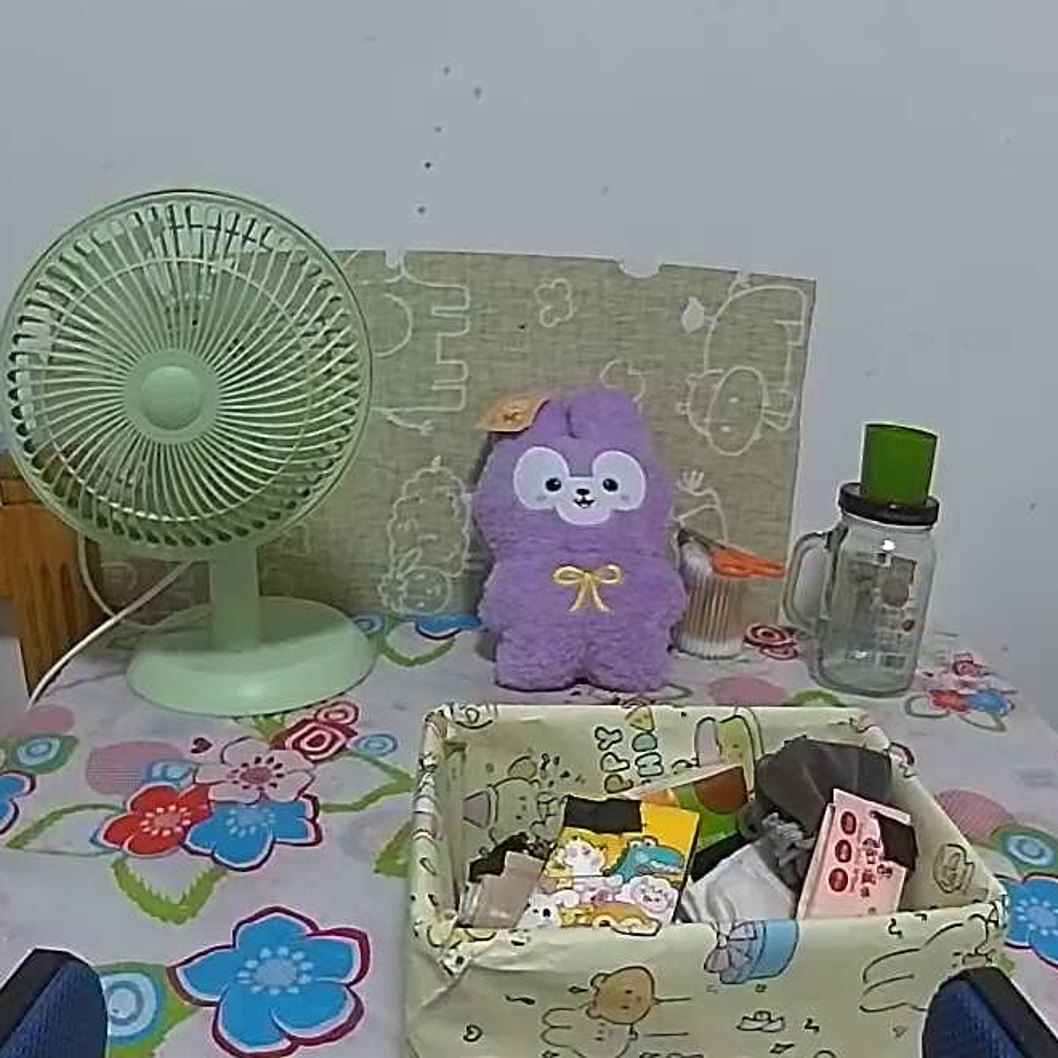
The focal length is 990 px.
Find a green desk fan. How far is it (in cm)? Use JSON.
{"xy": [186, 441], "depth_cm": 50.7}
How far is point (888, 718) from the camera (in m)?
0.649
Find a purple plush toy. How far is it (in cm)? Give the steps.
Position in the image: (581, 550)
Opposite edges: (484, 548), (672, 539)
Span in pixels = √((672 - 484)² + (548 - 539)²) = 188 px
True span ≈ 13.1 cm
Distance from the camera = focal length × true span / span in pixels = 990 × 13.1 / 188 = 69.0 cm
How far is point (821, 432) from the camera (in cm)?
75.4
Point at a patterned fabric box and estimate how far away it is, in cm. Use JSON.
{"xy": [658, 1031], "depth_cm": 29.5}
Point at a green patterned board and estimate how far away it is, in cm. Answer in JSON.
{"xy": [595, 361], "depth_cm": 72.9}
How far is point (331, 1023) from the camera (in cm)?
37.5
